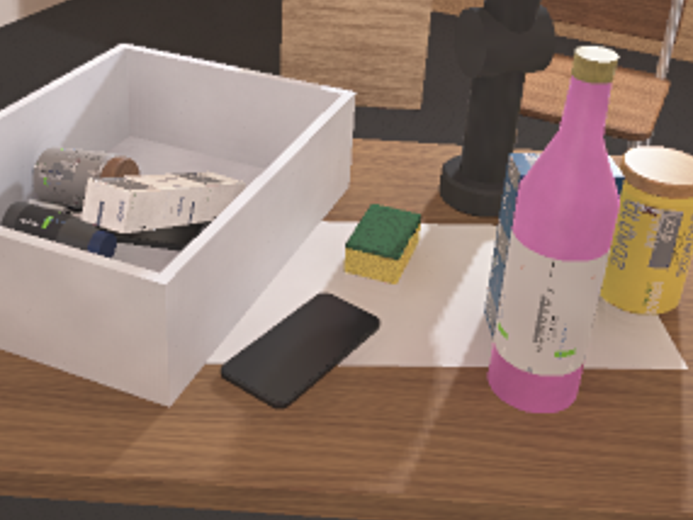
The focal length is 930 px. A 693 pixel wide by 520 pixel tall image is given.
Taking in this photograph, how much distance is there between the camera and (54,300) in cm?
74.9

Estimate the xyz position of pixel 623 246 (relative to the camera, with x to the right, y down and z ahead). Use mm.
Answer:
(258, -13, 869)

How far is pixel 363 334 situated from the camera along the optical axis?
0.839 m

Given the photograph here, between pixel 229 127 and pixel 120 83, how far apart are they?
14.4cm

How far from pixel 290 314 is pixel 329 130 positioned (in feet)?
0.697

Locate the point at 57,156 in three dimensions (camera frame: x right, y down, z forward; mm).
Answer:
(-299, -107, 950)

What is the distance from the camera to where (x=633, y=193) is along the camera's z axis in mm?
841

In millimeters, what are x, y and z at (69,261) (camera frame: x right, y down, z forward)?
(-214, 0, 720)

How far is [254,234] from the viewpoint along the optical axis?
835mm

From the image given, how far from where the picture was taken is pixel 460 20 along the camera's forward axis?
0.962 metres

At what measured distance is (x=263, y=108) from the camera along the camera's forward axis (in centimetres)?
104.9

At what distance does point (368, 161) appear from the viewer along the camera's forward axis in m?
1.129

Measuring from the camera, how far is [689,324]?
895 mm

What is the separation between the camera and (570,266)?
27.54 inches
